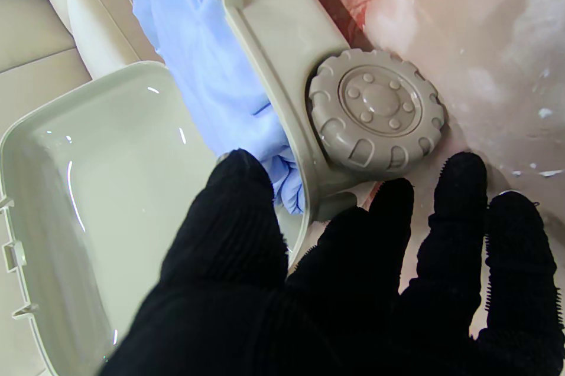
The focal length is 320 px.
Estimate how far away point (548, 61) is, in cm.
9.9
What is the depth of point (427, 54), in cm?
13.7
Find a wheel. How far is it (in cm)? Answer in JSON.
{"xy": [376, 110], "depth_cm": 12.5}
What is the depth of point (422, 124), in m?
0.128
